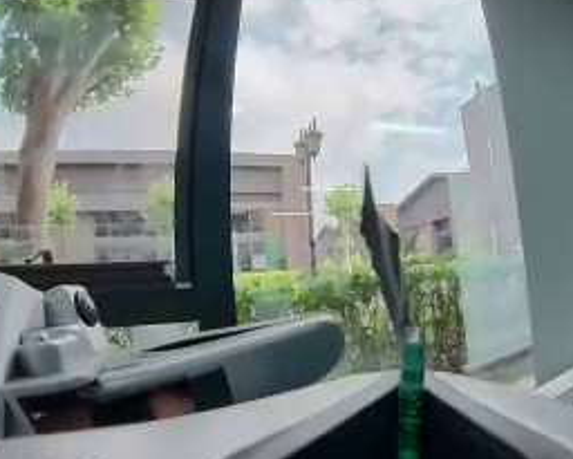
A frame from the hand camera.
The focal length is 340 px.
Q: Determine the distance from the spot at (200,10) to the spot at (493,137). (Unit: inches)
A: 36.6
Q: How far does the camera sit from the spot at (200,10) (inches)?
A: 32.0
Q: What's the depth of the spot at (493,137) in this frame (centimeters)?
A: 89.6
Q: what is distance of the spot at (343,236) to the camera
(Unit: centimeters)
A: 81.2
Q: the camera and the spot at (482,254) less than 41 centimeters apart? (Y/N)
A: N
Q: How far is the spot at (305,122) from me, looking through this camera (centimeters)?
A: 81.3
